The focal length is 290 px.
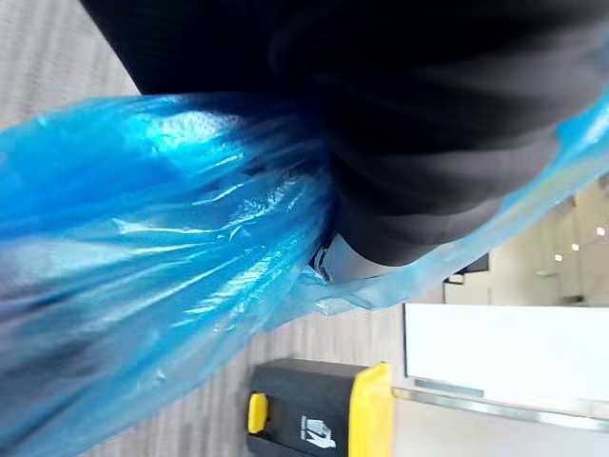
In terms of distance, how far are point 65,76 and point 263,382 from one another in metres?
1.027

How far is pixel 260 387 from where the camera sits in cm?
103.2

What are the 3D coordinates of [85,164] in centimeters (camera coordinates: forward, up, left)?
(7.7, 2.0, 6.0)

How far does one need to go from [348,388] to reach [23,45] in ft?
3.720

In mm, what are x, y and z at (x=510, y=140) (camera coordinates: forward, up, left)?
(57, 19, -39)

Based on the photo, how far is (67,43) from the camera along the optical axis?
600 mm

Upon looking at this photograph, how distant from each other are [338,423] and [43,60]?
1.166 metres

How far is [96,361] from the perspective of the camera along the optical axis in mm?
84

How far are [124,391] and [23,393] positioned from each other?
2.5 centimetres

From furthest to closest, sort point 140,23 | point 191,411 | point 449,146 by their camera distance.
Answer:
point 191,411 → point 140,23 → point 449,146

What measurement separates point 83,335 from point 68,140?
5.3 cm

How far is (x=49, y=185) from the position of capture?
0.075 meters

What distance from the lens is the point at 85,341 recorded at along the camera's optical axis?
0.082 m

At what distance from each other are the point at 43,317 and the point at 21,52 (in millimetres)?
773

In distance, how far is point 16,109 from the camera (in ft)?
1.776

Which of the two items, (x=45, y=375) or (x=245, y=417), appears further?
(x=245, y=417)

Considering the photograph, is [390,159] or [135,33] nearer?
[390,159]

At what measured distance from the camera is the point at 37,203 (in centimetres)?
7.5

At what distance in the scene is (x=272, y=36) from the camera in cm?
6.3

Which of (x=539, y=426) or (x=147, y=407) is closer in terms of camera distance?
(x=147, y=407)

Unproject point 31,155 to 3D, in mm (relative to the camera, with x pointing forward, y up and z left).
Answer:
(73, 21, 71)

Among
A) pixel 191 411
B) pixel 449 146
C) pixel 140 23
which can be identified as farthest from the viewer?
pixel 191 411

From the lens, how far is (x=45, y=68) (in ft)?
1.890
